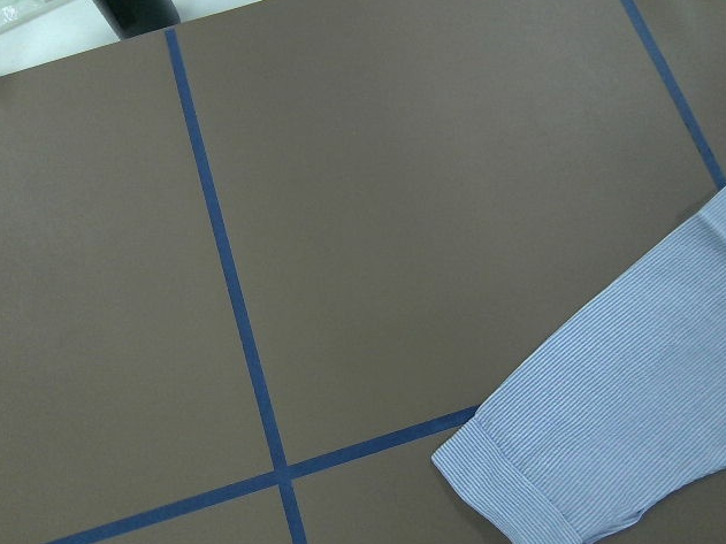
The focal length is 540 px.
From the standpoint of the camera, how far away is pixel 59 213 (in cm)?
44.1

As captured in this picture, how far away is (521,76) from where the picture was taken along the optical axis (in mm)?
462

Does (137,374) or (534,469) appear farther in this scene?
(137,374)

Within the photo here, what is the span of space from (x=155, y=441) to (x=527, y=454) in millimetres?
270

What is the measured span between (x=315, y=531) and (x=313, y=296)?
0.558ft

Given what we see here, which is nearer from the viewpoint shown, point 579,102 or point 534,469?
point 534,469

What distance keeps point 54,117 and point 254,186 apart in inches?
7.50

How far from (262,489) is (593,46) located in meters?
0.454

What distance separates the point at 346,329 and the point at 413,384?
65 millimetres

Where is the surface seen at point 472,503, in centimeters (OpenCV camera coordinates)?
(7.6, 16.1, 37.2)

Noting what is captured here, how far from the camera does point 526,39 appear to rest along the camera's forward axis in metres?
0.472

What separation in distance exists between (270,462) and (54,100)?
36.3cm

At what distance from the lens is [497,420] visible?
0.388 m

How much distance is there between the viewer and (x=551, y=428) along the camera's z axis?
1.265 feet

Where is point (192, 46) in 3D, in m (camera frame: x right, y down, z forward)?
(-0.152, -0.201, 0.478)

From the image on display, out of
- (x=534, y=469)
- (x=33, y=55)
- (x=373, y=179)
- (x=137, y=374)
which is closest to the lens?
(x=534, y=469)

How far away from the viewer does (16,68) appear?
50.3 cm

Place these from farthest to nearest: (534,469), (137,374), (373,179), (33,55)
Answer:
(33,55) > (373,179) > (137,374) > (534,469)

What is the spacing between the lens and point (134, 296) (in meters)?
0.422

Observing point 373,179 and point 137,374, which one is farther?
point 373,179

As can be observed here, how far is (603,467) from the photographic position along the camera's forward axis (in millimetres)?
377

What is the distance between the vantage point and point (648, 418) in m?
0.387

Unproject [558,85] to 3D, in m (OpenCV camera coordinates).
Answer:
(0.167, -0.160, 0.459)
